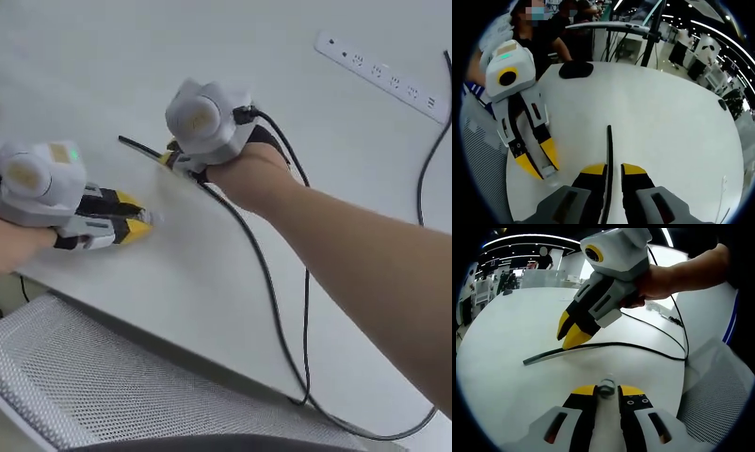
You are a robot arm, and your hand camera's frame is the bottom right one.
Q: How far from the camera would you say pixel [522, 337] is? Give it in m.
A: ~0.153 metres
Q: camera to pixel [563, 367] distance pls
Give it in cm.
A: ~13.8 centimetres
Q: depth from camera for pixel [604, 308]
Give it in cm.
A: ~10.9 centimetres
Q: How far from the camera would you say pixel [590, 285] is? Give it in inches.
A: ~4.9 inches
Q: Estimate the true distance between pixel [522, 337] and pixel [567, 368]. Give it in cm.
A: ~12.9 centimetres
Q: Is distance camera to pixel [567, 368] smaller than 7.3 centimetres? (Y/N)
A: N
